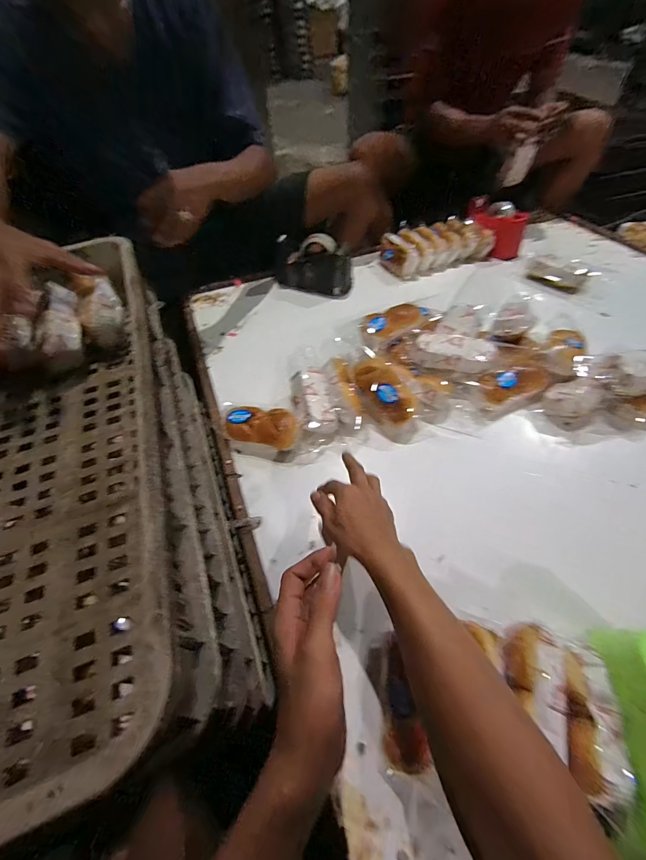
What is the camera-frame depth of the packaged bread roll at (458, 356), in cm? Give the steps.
Edge pixels: (410, 347), (495, 358)
Actual size across the line of sight ~ 15.6 cm
Apparent size = sqrt((495 - 410)**2 + (358 - 347)**2) = 86 px
Focal length ~ 350 px
Distance from the camera = focal length * actual size / apparent size = 350 * 15.6 / 86 = 63.5 cm
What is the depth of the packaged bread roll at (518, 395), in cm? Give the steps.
Edge pixels: (477, 407), (550, 374)
Actual size across the line of sight ~ 14.3 cm
Apparent size = sqrt((550 - 477)**2 + (407 - 374)**2) = 80 px
Distance from the camera = focal length * actual size / apparent size = 350 * 14.3 / 80 = 62.6 cm
